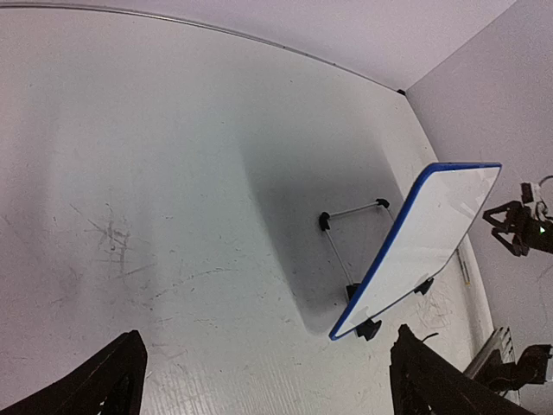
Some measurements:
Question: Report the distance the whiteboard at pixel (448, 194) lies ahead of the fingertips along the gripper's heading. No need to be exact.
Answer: Projected onto the approach axis, the distance from the fingertips to the whiteboard at pixel (448, 194) comes to 15 centimetres.

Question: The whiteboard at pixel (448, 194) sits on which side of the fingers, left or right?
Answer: Relative to the end effector, the whiteboard at pixel (448, 194) falls on the right.

